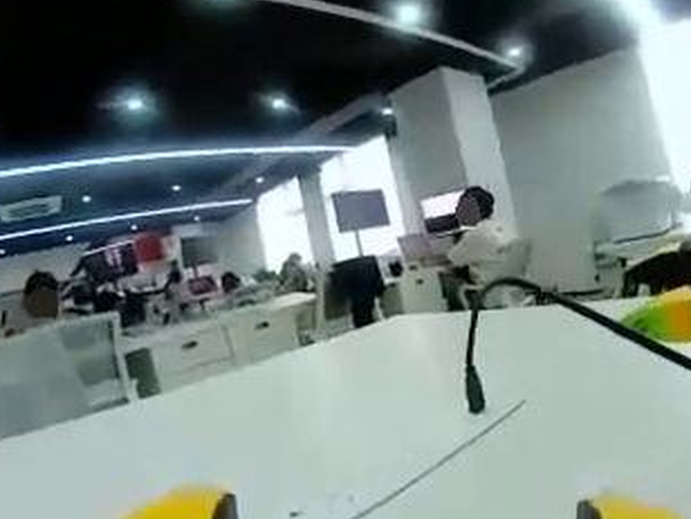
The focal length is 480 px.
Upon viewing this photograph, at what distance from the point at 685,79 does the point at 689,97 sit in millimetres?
183

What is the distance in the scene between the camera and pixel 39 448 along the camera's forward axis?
1.717ft

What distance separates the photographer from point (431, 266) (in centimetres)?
345.9

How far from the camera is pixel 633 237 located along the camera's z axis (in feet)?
6.270

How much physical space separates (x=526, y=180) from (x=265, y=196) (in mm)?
3298

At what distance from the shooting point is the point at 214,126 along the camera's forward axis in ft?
16.425

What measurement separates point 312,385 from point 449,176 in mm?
3801

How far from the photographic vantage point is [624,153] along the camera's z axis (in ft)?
13.915

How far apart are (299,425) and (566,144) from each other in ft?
16.975

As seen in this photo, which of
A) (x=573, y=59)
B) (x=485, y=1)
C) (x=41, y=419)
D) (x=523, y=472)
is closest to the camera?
(x=523, y=472)

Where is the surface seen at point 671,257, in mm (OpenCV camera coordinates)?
(226, -3, 273)

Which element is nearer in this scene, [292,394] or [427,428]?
[427,428]

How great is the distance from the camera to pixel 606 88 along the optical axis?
4.263 metres

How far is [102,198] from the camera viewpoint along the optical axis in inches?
215.58

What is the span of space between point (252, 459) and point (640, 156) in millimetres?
4988

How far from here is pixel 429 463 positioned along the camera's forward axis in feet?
1.068

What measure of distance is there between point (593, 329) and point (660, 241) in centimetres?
146.1

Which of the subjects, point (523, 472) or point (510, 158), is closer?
point (523, 472)

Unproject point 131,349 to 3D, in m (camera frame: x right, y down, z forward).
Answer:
(-0.970, 0.392, 1.951)

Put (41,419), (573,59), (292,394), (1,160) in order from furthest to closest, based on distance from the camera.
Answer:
(573,59)
(1,160)
(41,419)
(292,394)

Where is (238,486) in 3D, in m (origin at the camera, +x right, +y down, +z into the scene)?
(-0.091, 0.184, 0.352)

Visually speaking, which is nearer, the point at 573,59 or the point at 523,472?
the point at 523,472

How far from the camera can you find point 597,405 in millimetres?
343
